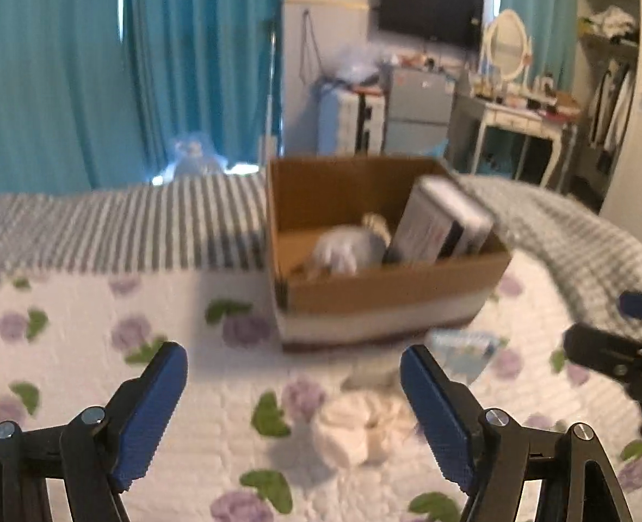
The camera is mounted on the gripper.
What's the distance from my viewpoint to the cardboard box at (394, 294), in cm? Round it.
26 cm.
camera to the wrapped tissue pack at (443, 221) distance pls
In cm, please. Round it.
29 cm.
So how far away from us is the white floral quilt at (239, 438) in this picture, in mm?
242 mm.
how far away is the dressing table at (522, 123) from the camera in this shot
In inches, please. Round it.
67 in.
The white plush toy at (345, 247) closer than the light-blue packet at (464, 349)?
No.
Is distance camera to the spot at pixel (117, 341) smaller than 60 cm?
Yes.
